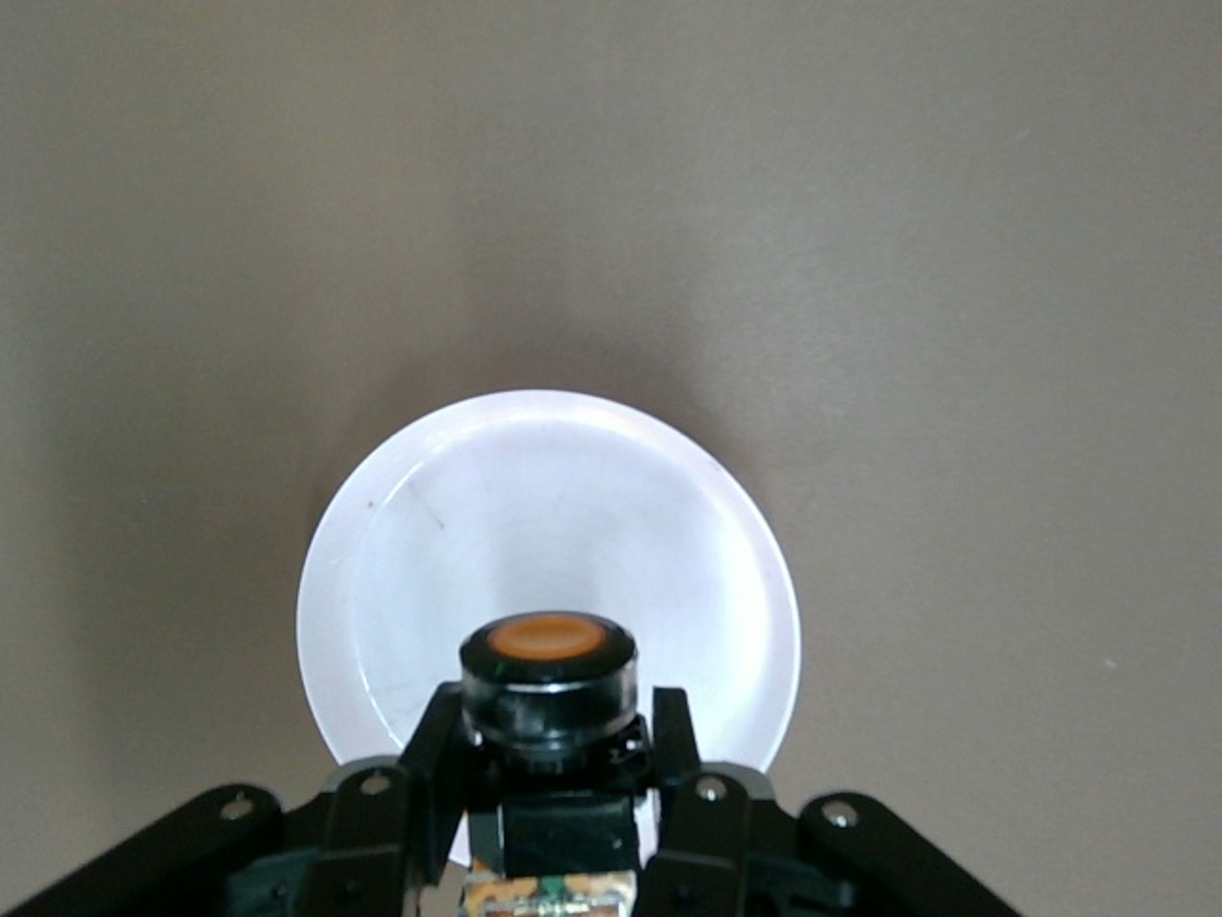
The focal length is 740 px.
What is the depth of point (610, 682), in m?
0.131
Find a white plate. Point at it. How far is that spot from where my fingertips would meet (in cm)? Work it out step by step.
Where the fingertips would meet: at (567, 730), depth ≈ 16.4 cm
White plate: at (516, 501), depth ≈ 27.6 cm
Ahead = object depth - fingertip depth = 27.6 - 16.4 = 11.2 cm
Right of the fingertips ≈ -2.6 cm
Down from the fingertips ≈ -4.5 cm
Total distance = √(ahead² + right² + down²) = √(11.2² + (-2.6)² + (-4.5)²) = 12.3 cm
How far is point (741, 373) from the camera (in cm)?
26.9
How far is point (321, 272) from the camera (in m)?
0.279
